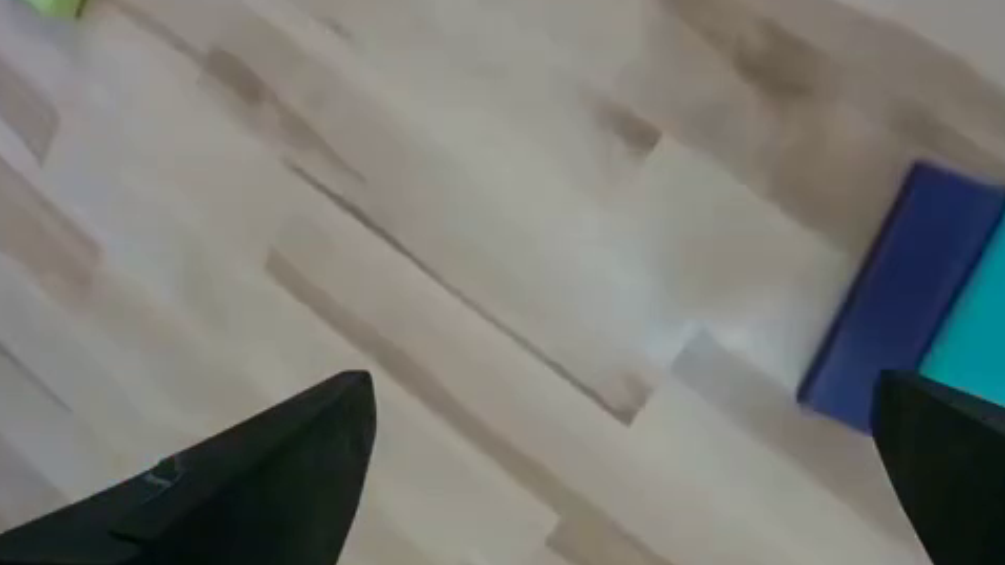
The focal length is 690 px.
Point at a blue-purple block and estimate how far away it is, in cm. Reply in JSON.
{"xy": [949, 208], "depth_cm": 18.0}
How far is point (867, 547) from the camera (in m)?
0.211
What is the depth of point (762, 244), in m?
0.209
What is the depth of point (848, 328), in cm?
19.2
